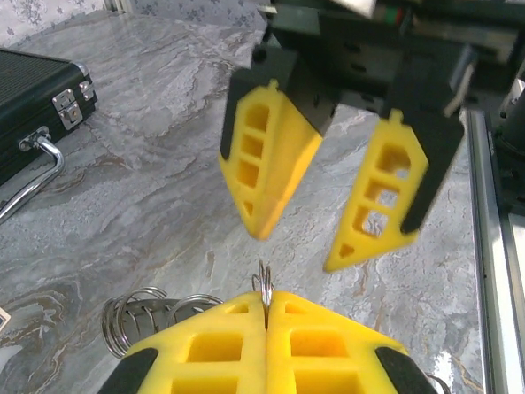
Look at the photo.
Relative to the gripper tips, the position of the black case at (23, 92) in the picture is higher.
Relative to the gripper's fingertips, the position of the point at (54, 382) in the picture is lower.
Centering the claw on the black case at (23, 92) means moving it 0.240 m to the left and 0.004 m up.
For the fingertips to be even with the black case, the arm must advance 0.277 m.
